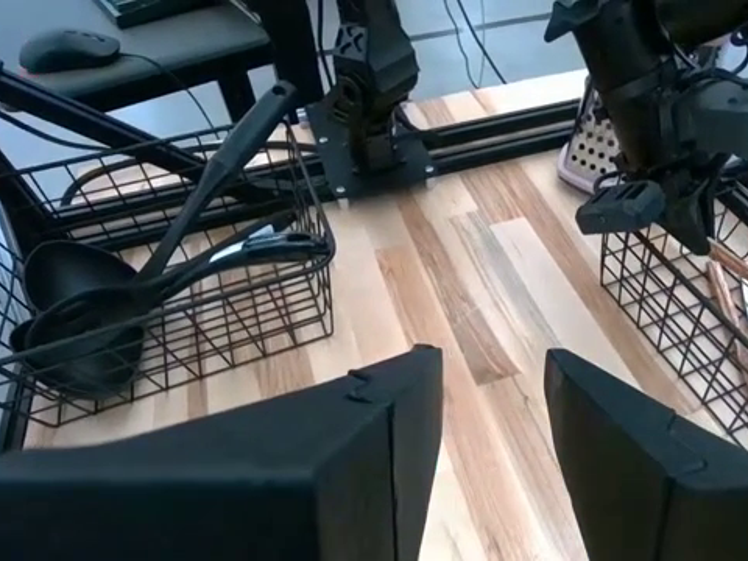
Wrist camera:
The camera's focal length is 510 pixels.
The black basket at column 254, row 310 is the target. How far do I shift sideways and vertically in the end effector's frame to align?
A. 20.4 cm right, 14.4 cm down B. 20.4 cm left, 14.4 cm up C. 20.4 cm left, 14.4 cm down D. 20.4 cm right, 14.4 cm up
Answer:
C
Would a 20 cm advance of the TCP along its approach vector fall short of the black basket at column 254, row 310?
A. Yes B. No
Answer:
A
